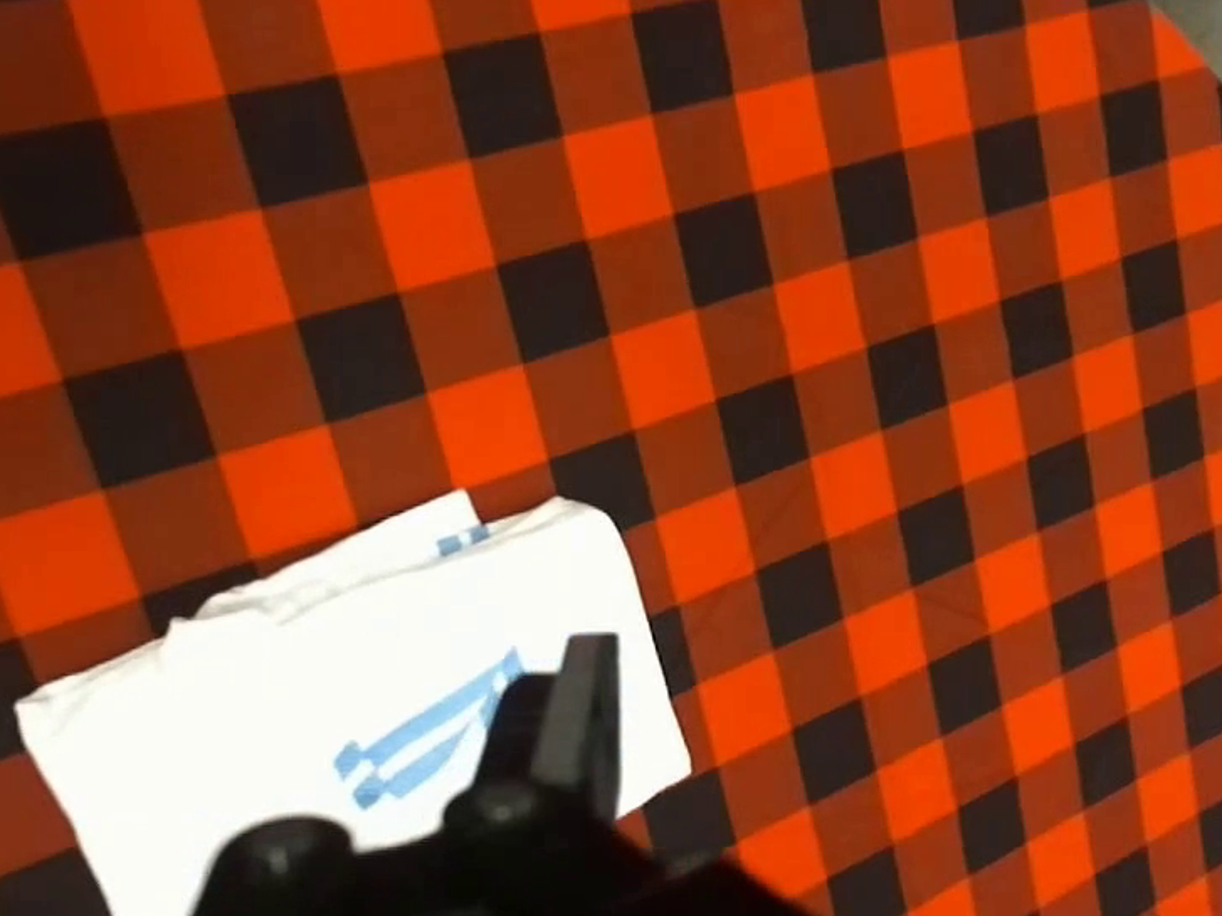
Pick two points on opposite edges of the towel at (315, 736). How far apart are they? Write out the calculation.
Actual size: about 22.7 cm
Opposite edges: (71, 828), (644, 614)
Size in pixels = sqrt((644 - 71)^2 + (828 - 614)^2) = 612 px
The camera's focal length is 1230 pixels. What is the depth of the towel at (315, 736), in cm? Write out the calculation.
Distance = focal length * actual size / size in pixels = 1230 * 22.7 / 612 = 45.6 cm
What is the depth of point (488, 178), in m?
0.474
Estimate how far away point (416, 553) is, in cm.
47.9
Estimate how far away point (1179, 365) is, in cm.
64.1
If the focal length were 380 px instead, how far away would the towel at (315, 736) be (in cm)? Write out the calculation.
Distance = focal length * actual size / size in pixels = 380 * 22.7 / 612 = 14.1 cm
